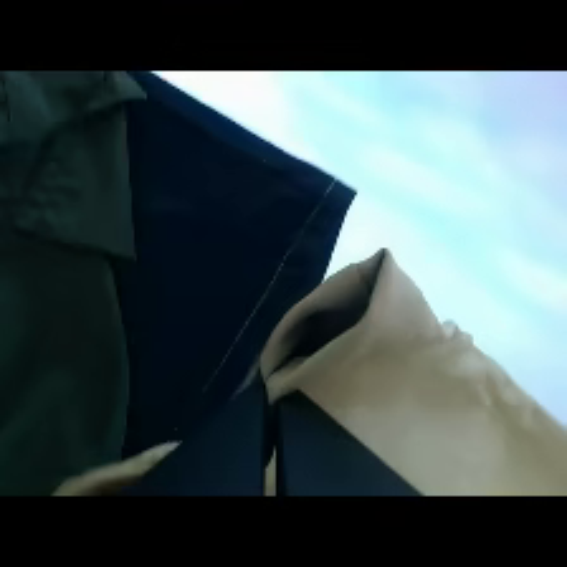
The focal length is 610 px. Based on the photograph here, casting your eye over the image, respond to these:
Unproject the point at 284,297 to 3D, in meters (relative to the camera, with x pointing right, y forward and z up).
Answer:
(0.011, 0.320, -0.002)

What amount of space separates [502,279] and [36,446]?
26.3 cm

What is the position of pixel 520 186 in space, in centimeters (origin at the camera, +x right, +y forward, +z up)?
(14.6, 34.8, 6.1)

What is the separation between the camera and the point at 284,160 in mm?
322

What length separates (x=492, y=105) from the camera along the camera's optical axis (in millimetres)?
344

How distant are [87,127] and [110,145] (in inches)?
0.52

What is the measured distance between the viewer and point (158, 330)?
30.9 centimetres

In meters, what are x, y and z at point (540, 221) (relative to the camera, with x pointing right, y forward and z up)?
(0.159, 0.350, 0.041)

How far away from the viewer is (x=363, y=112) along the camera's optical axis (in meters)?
0.330

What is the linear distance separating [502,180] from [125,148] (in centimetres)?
20.9

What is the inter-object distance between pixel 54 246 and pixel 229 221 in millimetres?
88

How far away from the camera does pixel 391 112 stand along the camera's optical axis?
0.333 m

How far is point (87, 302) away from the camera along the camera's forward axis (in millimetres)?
301

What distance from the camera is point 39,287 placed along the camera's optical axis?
0.295 meters

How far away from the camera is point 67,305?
299mm

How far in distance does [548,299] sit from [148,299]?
0.739 ft

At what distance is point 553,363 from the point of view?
0.348 metres

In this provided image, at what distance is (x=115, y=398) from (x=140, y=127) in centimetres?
13.7
